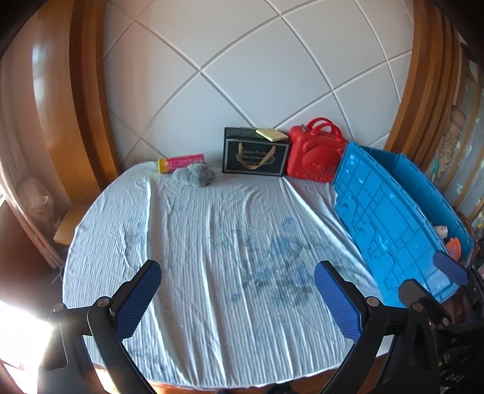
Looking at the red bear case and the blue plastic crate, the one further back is the red bear case.
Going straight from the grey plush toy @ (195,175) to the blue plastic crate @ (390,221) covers 69.3 cm.
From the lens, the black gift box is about 77.3 cm away.
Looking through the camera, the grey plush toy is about 71.5 cm away.
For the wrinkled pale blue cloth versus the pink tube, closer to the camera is the wrinkled pale blue cloth.
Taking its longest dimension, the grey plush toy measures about 13.5 cm.
